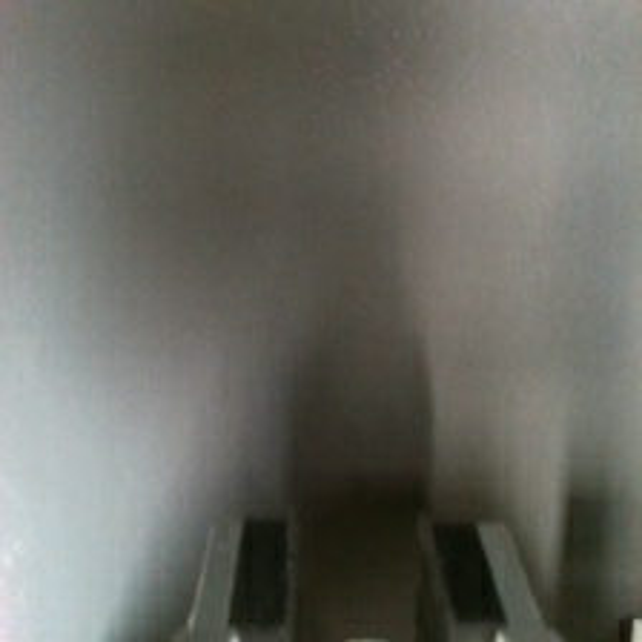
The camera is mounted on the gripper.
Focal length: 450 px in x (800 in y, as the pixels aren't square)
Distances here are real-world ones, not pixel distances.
1. What's the length of the vector from pixel column 353, row 279 to pixel column 222, row 299?
2.5 cm
2. What's the length of the vector from pixel column 150, row 308 to pixel column 474, row 322?
6.2 cm
3. What's the length of the vector from pixel column 468, row 396 to pixel column 179, row 563?
6.2 cm
4. How far back from the lens is pixel column 222, row 299?
I'd estimate 8.5 cm.
5. From the camera, how far is pixel column 468, row 396?
Roughly 9.0 cm from the viewpoint.
